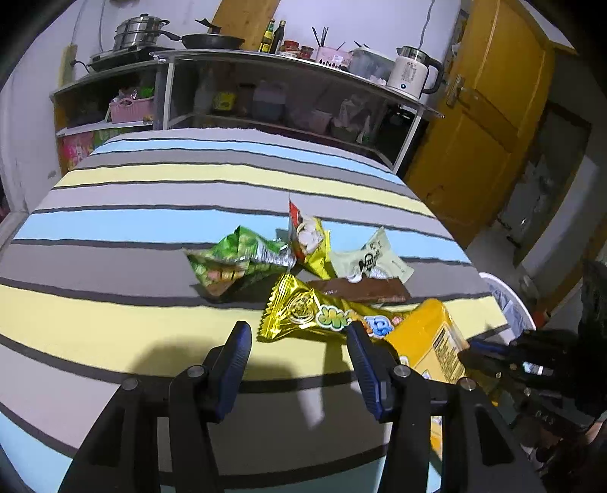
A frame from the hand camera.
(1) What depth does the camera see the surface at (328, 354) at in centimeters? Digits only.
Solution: 13.5
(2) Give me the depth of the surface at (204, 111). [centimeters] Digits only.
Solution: 91.0
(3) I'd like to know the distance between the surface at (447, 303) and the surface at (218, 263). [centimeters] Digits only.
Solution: 20.8
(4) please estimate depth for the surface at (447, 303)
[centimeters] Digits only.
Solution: 19.6
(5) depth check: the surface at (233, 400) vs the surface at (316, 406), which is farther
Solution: surface at (316, 406)
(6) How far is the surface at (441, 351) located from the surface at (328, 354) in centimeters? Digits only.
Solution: 8.4
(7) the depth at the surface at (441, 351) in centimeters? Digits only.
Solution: 13.7
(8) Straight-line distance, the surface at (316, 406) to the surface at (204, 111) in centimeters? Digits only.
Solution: 126.4
